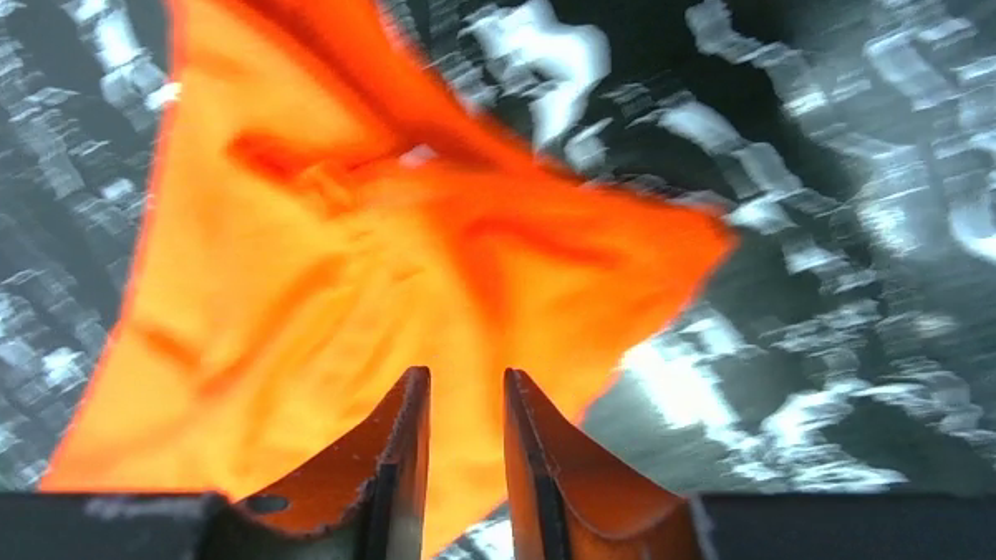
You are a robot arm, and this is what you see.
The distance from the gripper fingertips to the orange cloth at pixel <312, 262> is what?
11.1cm

